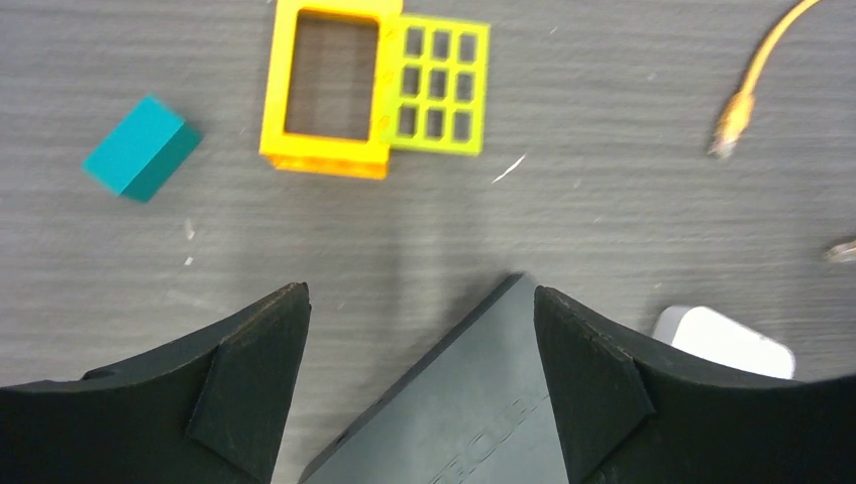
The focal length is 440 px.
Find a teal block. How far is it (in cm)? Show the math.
Pixel: (136, 151)
Opposite edges: (108, 189), (176, 112)
Span in pixels = sqrt((176 - 108)**2 + (189 - 112)**2) = 103 px
True span ~ 5.1 cm
Depth = focal length * true span / span in pixels = 440 * 5.1 / 103 = 21.8 cm
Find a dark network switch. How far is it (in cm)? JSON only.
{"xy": [474, 404], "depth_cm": 22.0}
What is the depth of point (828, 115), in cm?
28.4
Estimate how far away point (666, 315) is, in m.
0.255
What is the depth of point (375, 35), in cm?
26.2
